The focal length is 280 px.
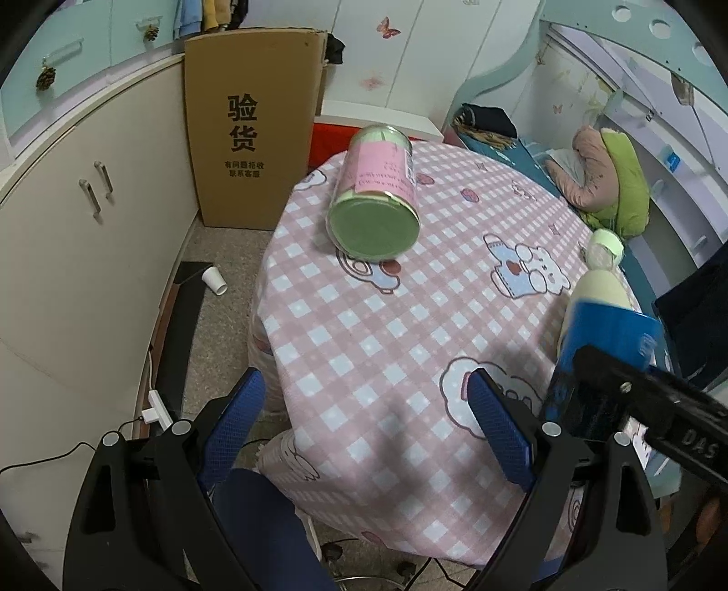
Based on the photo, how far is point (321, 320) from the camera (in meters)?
0.187

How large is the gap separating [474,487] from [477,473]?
0.010 meters

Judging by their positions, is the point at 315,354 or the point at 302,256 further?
the point at 302,256

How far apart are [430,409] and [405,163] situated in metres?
0.186

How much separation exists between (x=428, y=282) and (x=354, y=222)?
8.0cm

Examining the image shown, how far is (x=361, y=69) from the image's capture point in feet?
3.812

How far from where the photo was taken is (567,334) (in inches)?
5.06

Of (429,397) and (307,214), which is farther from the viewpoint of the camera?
(307,214)

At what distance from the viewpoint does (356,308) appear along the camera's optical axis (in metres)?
0.198

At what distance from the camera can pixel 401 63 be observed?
3.734 feet

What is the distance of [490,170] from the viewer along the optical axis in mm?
402

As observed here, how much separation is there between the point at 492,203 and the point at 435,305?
8.32 inches

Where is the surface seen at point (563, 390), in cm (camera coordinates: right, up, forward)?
(10.8, -5.1, 11.7)

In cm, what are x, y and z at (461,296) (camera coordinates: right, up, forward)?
(8.2, -0.1, 22.7)

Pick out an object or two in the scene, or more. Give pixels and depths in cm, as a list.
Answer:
- cardboard box (255, 122): 75.7 cm
- pink-and-green can (375, 204): 17.9 cm
- pink checked round table (364, 341): 18.5 cm

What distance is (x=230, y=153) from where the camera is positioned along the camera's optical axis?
841 mm

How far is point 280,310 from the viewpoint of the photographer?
0.604 ft

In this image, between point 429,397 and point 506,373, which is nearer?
point 429,397
